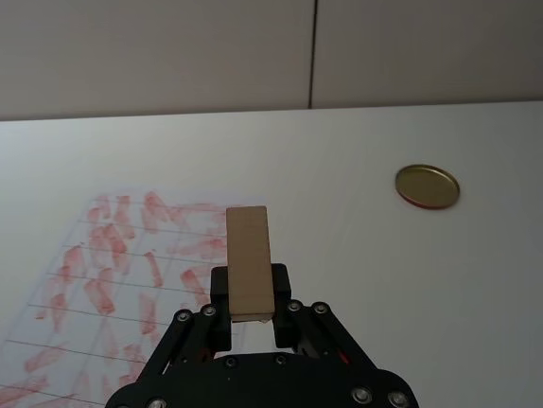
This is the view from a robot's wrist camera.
The segment joining the paper at (127, 266) and the stamp at (250, 262) has a length of 9.0 inches.
For the stamp versus the paper, closer to the camera is the stamp.
The width across the flat gold disc works out to 2.5 inches.
